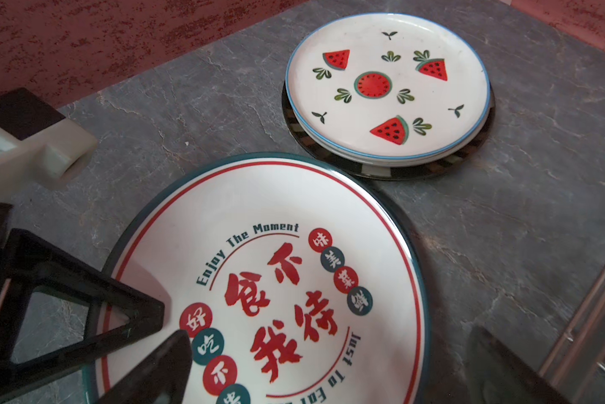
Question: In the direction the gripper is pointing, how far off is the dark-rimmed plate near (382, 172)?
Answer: It's 17.0 cm.

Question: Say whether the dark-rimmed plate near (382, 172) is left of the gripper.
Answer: no

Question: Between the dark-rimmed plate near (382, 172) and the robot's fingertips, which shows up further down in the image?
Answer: The robot's fingertips are further down in the image.

